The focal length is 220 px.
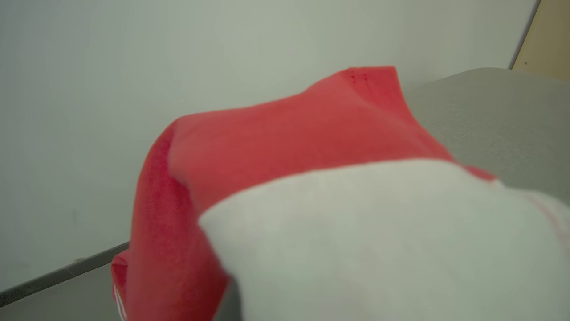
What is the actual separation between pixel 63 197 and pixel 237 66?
499 millimetres

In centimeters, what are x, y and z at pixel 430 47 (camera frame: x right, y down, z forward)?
(46.4, -42.1, 70.4)

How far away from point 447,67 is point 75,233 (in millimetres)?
1274

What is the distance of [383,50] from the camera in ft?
2.084

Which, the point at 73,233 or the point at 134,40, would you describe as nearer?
the point at 134,40

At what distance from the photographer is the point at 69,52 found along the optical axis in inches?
14.30

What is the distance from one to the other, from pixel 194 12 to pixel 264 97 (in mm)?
222

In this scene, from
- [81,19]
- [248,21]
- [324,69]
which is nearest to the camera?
[81,19]

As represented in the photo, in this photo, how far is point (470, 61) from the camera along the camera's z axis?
32.53 inches

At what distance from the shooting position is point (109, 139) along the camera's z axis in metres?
0.470

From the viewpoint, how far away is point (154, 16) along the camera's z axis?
387mm

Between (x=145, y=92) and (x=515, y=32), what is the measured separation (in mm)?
1342

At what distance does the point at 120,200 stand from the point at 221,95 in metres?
0.373

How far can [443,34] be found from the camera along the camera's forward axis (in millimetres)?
695

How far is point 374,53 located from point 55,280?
1.099m

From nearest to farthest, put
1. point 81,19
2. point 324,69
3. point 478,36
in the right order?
point 81,19 < point 324,69 < point 478,36

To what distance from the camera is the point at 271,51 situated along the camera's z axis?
1.667 ft

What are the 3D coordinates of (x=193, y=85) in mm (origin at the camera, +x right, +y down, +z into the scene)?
(-204, -202, 481)

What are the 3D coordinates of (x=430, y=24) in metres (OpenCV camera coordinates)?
(0.432, -0.460, 0.651)

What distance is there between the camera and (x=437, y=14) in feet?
2.110

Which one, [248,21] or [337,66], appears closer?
[248,21]

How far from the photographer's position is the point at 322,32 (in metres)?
0.532

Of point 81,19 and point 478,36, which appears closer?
point 81,19
